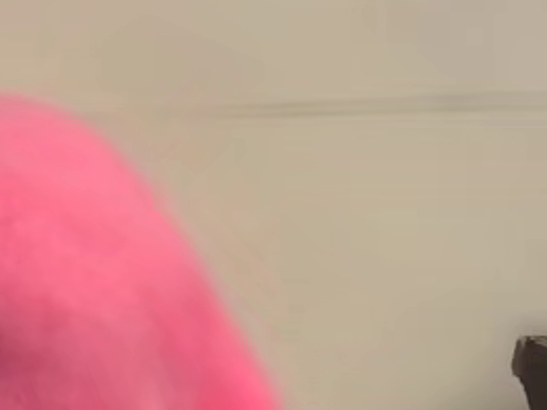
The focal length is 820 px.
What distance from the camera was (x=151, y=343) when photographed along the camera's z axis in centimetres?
12.0

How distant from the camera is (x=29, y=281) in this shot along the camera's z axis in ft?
0.341

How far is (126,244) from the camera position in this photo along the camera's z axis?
128 millimetres

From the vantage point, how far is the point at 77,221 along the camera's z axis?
124mm

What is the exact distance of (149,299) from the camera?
0.405 ft

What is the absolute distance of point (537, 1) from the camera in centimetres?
38.9

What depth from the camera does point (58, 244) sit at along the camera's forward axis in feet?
0.378

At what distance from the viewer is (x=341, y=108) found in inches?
10.75
